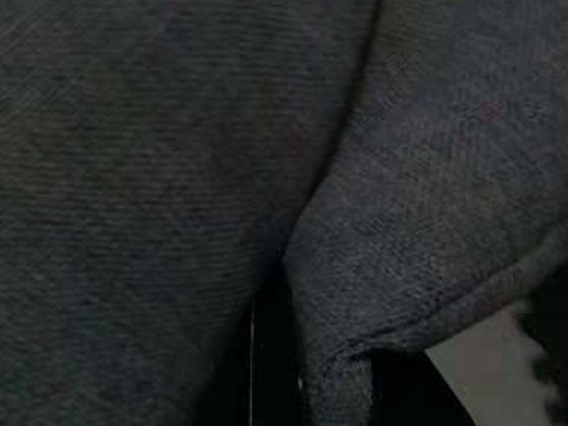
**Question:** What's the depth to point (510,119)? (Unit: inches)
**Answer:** ~3.2 inches

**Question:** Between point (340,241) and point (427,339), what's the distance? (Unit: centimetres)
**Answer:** ~1.6 centimetres

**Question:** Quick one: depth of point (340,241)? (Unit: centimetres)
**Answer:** ~7.8 centimetres

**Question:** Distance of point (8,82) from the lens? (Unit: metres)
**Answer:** ~0.072 metres

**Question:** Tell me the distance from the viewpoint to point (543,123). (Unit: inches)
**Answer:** ~3.2 inches

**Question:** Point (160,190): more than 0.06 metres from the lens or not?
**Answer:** yes

